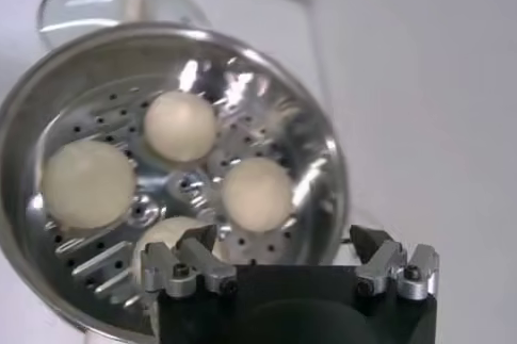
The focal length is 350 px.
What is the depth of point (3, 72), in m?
0.50
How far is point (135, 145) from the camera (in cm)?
36.3
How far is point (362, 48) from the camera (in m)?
0.64
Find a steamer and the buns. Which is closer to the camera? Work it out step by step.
Steamer: at (10, 133), depth ≈ 26.8 cm
Buns: at (179, 124), depth ≈ 34.7 cm
Compare the depths: 26.8 < 34.7
Closer: steamer
